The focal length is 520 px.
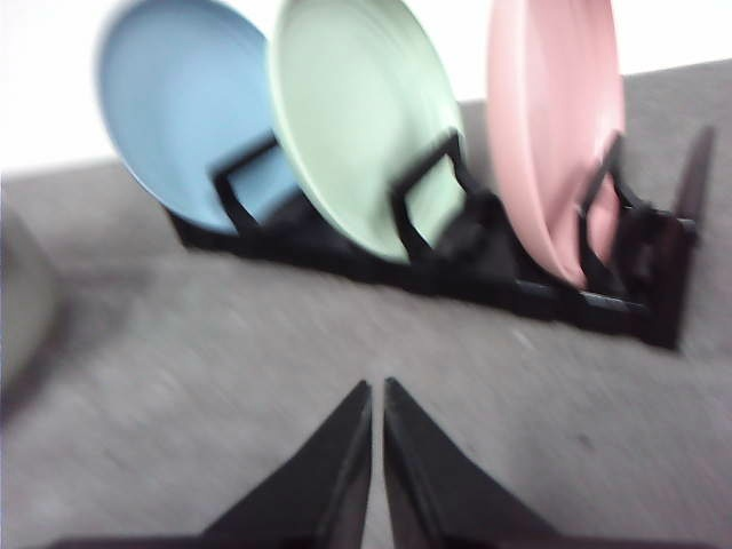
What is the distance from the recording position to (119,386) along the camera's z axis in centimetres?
33.1

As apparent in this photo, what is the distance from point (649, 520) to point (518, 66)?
192mm

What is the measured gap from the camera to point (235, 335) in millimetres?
355

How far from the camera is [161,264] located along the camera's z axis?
0.457 meters

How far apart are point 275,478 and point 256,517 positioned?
0.010 metres

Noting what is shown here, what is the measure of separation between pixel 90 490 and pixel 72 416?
0.216 feet

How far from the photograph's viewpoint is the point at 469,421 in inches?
10.38

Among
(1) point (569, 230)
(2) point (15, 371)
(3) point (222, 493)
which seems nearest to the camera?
(3) point (222, 493)

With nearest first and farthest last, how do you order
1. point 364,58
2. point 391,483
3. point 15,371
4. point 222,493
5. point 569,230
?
point 391,483
point 222,493
point 569,230
point 15,371
point 364,58

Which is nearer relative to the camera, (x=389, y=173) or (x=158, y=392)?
(x=158, y=392)

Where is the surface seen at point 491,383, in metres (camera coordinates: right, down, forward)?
(0.063, 0.060, 0.282)

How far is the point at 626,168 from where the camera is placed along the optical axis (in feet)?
1.494

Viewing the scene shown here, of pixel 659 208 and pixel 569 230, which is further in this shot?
pixel 659 208

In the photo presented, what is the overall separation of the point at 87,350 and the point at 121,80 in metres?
0.203

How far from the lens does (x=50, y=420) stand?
315 millimetres

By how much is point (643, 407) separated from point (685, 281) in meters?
0.066

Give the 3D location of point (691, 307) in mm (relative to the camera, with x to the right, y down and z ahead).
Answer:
(183, 20, 303)

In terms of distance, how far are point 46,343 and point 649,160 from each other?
51.1 cm

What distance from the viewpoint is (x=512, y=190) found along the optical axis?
0.244 meters

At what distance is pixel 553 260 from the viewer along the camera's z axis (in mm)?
260

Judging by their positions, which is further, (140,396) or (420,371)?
(140,396)

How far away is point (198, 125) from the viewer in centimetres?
45.0

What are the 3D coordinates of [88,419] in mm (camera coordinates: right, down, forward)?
(-171, 87, 311)
